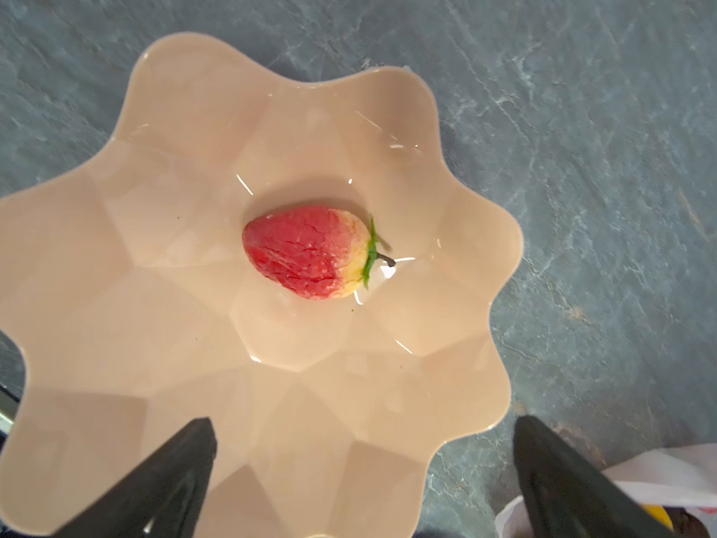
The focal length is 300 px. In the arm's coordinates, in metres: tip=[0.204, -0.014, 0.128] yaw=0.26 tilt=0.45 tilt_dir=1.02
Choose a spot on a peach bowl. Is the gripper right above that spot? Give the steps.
Peach bowl: at (60, 233)
Spot straight below the gripper: (295, 319)
Error right in the picture ≈ -0.103 m
Error up in the picture ≈ 0.057 m
Picture right, in the arm's axes = (cos(yaw), sin(yaw)) = (cos(0.26), sin(0.26)) = (0.966, 0.257)
Picture up, in the arm's axes = (-sin(yaw), cos(yaw)) = (-0.257, 0.966)
Move = error right × picture right + error up × picture up = -0.103 × (0.966, 0.257) + 0.057 × (-0.257, 0.966) = (-0.114, 0.029) m
New position = tip + move = (0.204, -0.014) + (-0.114, 0.029) = (0.090, 0.015) m
Distance to move = √((-0.114)² + 0.029²) = 0.118 m
Lined up (within 0.02 m)? 0.118 ≥ 0.02, so no
